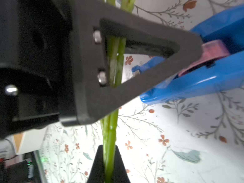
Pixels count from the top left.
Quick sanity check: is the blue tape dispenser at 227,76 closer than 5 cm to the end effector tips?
nope

